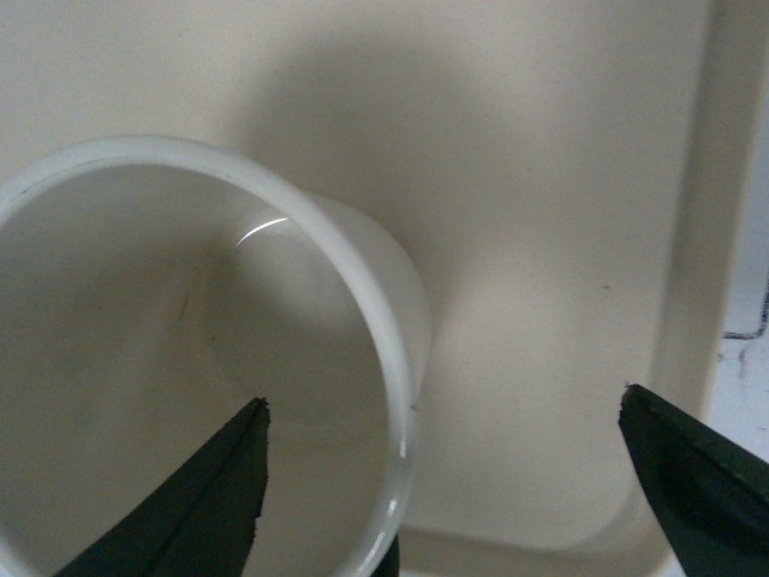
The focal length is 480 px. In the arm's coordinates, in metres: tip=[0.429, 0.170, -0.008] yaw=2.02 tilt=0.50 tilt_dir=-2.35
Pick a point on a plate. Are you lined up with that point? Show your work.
Plate: pixel (541, 241)
Going straight down, the gripper lands at: (422, 401)
Error right in the picture ≈ 0.031 m
Error up in the picture ≈ 0.037 m
Picture right, in the arm's axes = (cos(yaw), sin(yaw)) = (cos(2.02), sin(2.02)) = (-0.434, 0.901)
Picture up, in the arm's axes = (-sin(yaw), cos(yaw)) = (-0.901, -0.434)
Move = error right × picture right + error up × picture up = 0.031 × (-0.434, 0.901) + 0.037 × (-0.901, -0.434) = (-0.047, 0.012) m
Target = tip + move = (0.429, 0.170) + (-0.047, 0.012) = (0.382, 0.182) m
Length of the move = √((-0.047)² + 0.012²) = 0.049 m
Lined up (within 0.02 m)? 0.049 ≥ 0.02, so no
